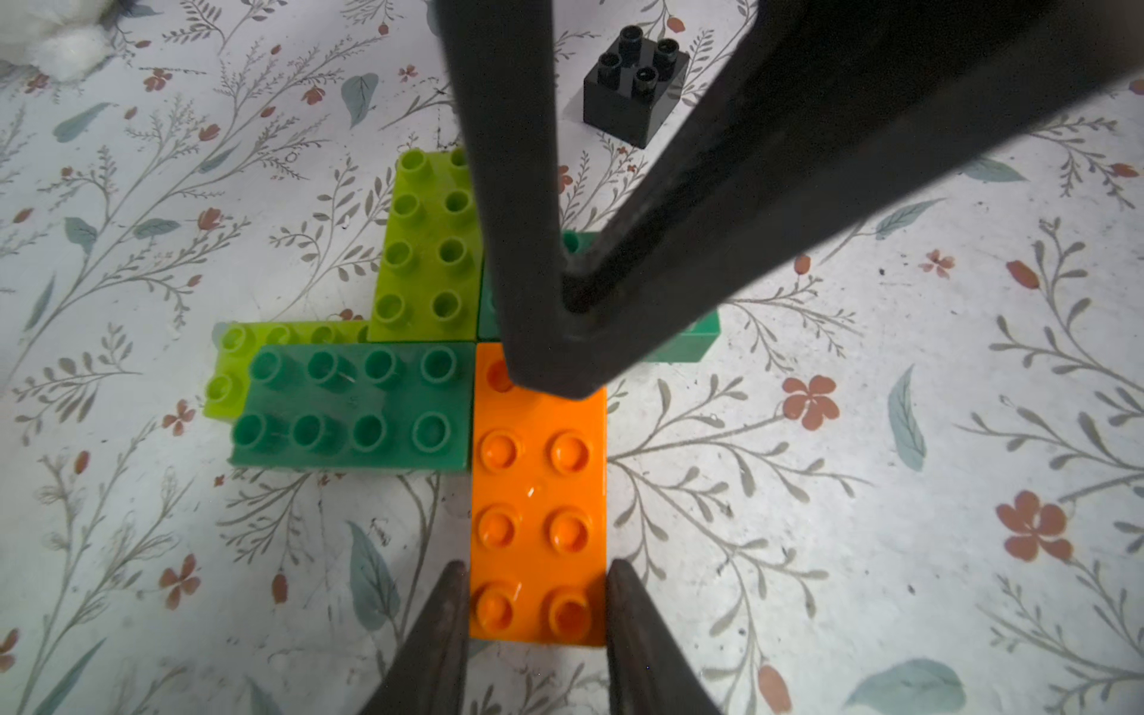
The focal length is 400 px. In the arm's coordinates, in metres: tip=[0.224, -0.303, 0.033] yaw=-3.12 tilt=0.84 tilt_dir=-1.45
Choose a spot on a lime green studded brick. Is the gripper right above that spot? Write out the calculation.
Lime green studded brick: at (428, 248)
Going straight down, the gripper lands at: (544, 579)
Gap right in the image ≈ -0.029 m
Gap up in the image ≈ 0.077 m
Image right, in the arm's axes = (cos(yaw), sin(yaw)) = (cos(-3.12), sin(-3.12)) = (-1.000, -0.022)
Image up, in the arm's axes = (-sin(yaw), cos(yaw)) = (0.022, -1.000)
Move = gap right × image right + gap up × image up = -0.029 × (-1.000, -0.022) + 0.077 × (0.022, -1.000) = (0.031, -0.076) m
New position = tip + move = (0.224, -0.303) + (0.031, -0.076) = (0.255, -0.379) m
Distance to move = √(0.031² + (-0.076)²) = 0.082 m
Lined up (within 0.02 m)? 0.082 ≥ 0.02, so no
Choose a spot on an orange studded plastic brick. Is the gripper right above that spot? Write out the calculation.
Orange studded plastic brick: at (537, 494)
Going straight down, the gripper lands at: (544, 579)
Gap right in the image ≈ 0.000 m
Gap up in the image ≈ 0.017 m
Image right, in the arm's axes = (cos(yaw), sin(yaw)) = (cos(-3.12), sin(-3.12)) = (-1.000, -0.022)
Image up, in the arm's axes = (-sin(yaw), cos(yaw)) = (0.022, -1.000)
Move = gap right × image right + gap up × image up = 0.000 × (-1.000, -0.022) + 0.017 × (0.022, -1.000) = (0.000, -0.017) m
New position = tip + move = (0.224, -0.303) + (0.000, -0.017) = (0.224, -0.320) m
Distance to move = √(0.000² + (-0.017)²) = 0.017 m
Lined up (within 0.02 m)? 0.017 < 0.02, so yes
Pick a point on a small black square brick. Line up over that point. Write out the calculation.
Small black square brick: at (633, 93)
Going straight down, the gripper lands at: (544, 579)
Gap right in the image ≈ 0.034 m
Gap up in the image ≈ 0.149 m
Image right, in the arm's axes = (cos(yaw), sin(yaw)) = (cos(-3.12), sin(-3.12)) = (-1.000, -0.022)
Image up, in the arm's axes = (-sin(yaw), cos(yaw)) = (0.022, -1.000)
Move = gap right × image right + gap up × image up = 0.034 × (-1.000, -0.022) + 0.149 × (0.022, -1.000) = (-0.031, -0.150) m
New position = tip + move = (0.224, -0.303) + (-0.031, -0.150) = (0.193, -0.453) m
Distance to move = √((-0.031)² + (-0.150)²) = 0.153 m
Lined up already (within 0.02 m)? 0.153 ≥ 0.02, so no
